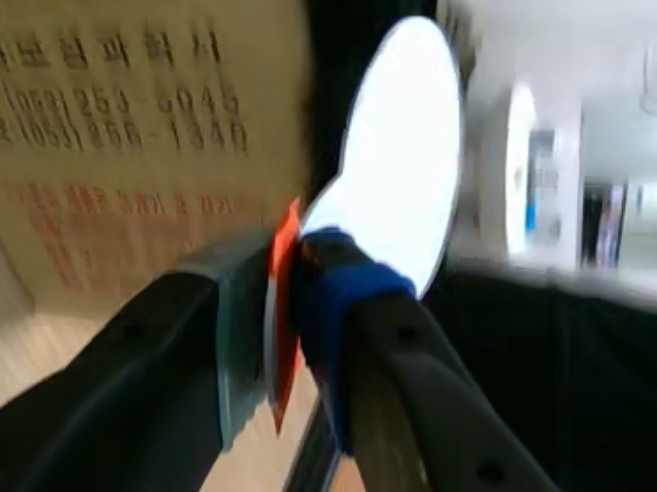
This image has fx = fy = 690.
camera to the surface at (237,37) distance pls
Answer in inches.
Roughly 5.0 in from the viewpoint.

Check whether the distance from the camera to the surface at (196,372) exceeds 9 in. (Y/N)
N.

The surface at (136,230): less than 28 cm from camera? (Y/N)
Y.

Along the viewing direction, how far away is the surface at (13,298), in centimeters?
20.7 cm or so.

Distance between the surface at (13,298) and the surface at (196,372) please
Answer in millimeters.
Looks like 135 mm.

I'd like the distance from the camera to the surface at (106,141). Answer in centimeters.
Close to 15.3 cm.

